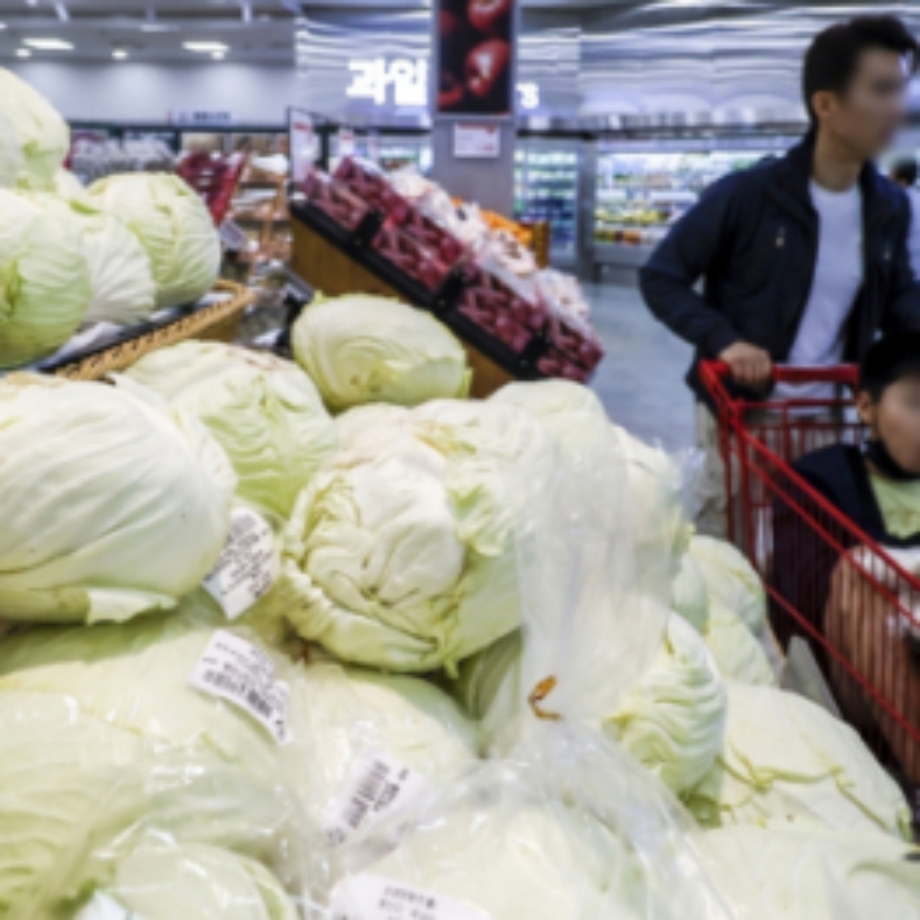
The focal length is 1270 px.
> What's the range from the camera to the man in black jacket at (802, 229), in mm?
About 2433mm.
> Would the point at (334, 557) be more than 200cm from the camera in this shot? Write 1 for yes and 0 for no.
0
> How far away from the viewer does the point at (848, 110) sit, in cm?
About 232.8cm.
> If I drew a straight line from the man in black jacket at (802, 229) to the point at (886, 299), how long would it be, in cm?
About 22.7cm.
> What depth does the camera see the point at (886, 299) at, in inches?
About 97.9in.
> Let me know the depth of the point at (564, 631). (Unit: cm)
About 117.1cm.
